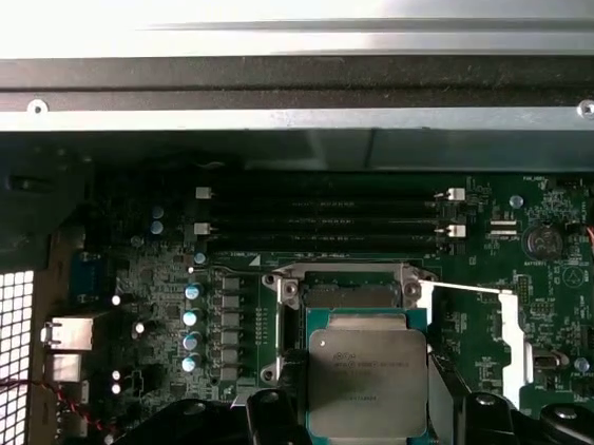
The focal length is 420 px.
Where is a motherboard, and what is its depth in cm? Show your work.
Pixel: (369, 271)
Edge pixels: (72, 302), (592, 311)
Span in the image = √((592 - 72)² + (311 - 302)²) = 520 px
Actual span ≈ 30.3 cm
Depth = focal length × actual span / span in the image = 420 × 30.3 / 520 = 24.5 cm
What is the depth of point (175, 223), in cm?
25.1
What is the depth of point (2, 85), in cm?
10.5
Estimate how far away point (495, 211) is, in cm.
24.8
